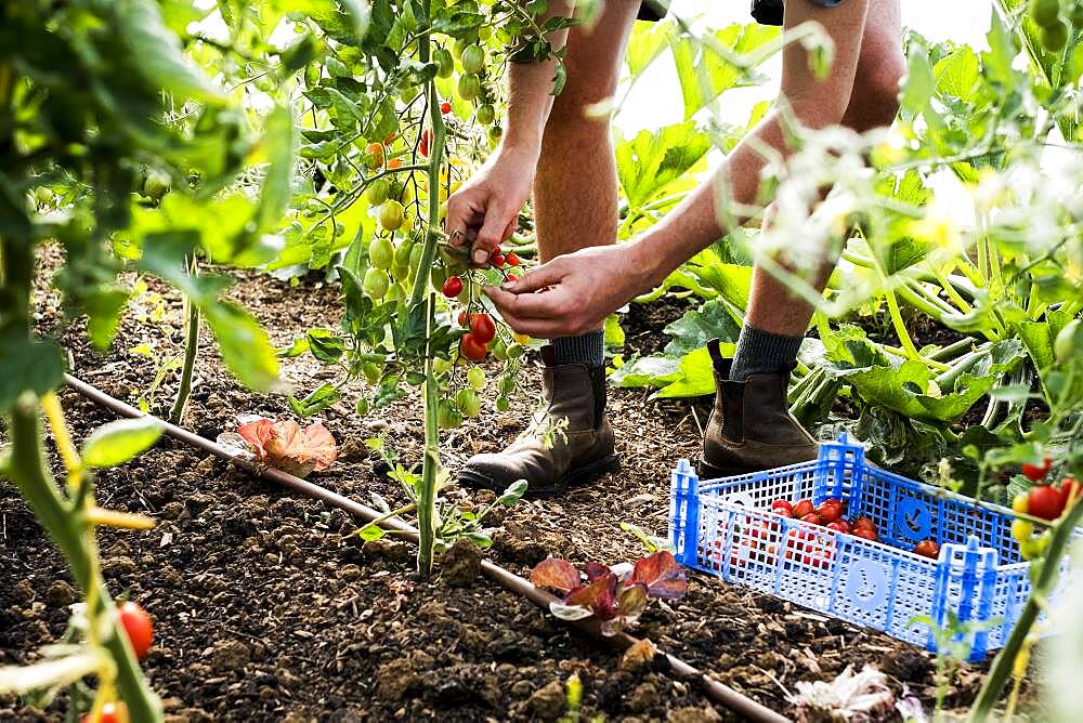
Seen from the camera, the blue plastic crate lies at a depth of 194 centimetres.
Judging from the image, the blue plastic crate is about 49 centimetres long.
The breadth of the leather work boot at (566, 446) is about 12 centimetres.
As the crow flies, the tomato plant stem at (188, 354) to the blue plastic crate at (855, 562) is 98 centimetres.
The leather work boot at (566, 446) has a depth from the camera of 236 centimetres.
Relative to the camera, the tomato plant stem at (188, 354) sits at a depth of 232 centimetres.
